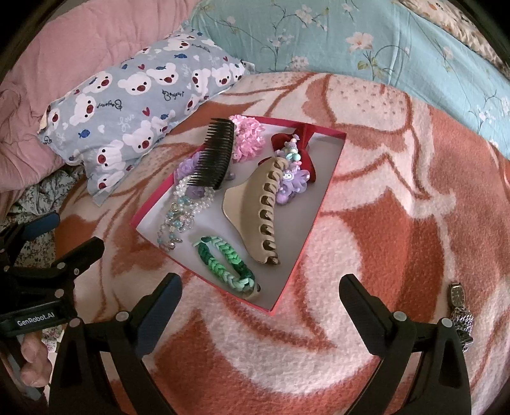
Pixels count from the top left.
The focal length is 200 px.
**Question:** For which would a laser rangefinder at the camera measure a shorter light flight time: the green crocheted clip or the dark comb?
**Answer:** the green crocheted clip

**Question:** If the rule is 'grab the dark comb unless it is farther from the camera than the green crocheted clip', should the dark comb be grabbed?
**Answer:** no

